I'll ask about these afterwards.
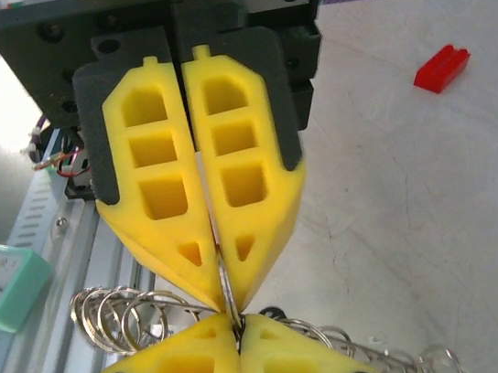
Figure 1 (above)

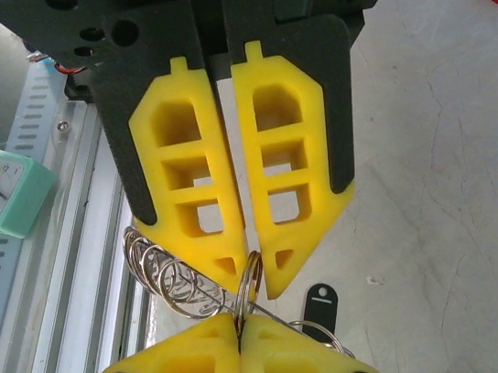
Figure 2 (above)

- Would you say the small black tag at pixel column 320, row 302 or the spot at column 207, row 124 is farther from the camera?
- The small black tag at pixel column 320, row 302.
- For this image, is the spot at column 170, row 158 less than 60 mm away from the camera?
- No.
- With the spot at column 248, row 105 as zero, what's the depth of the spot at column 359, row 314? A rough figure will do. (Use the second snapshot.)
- ~169 mm.
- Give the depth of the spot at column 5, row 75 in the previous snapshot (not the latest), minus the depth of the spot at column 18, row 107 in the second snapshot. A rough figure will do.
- 201 mm.
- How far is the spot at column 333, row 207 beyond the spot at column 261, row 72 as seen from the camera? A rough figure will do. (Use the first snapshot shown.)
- ~232 mm.
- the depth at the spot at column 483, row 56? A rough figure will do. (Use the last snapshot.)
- ~333 mm.
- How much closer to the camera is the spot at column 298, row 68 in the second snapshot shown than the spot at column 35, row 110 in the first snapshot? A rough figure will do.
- 383 mm.
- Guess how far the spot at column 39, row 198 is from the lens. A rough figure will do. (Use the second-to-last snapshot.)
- ~363 mm.
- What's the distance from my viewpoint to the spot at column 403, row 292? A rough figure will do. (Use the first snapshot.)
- ~271 mm.
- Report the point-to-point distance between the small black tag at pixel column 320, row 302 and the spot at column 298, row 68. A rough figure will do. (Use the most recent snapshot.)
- ~209 mm.
